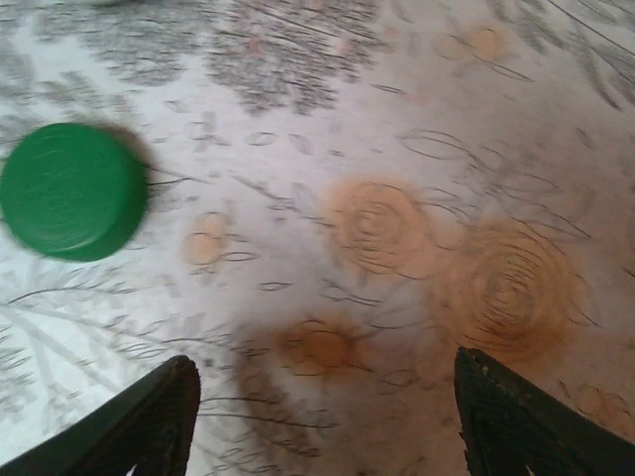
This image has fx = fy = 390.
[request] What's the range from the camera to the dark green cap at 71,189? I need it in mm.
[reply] 107 millimeters
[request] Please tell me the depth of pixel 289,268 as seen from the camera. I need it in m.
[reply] 0.114 meters
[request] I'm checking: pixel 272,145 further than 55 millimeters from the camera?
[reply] yep
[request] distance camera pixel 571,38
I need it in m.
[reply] 0.119 meters
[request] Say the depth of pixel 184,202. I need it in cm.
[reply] 11.7 centimeters
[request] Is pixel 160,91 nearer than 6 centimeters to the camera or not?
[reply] nope
